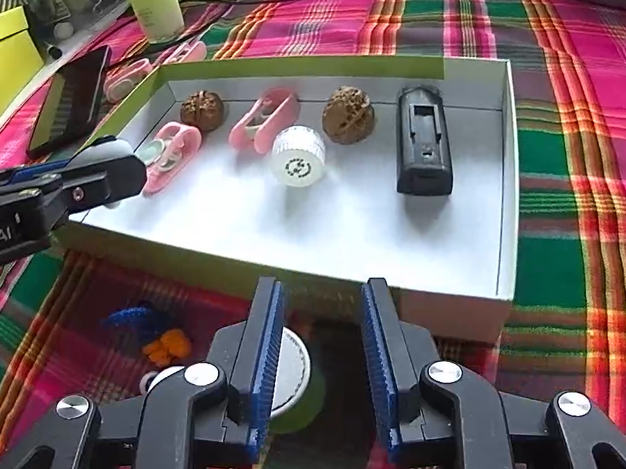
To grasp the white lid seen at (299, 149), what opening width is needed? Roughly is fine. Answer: That'd be about 3 cm.
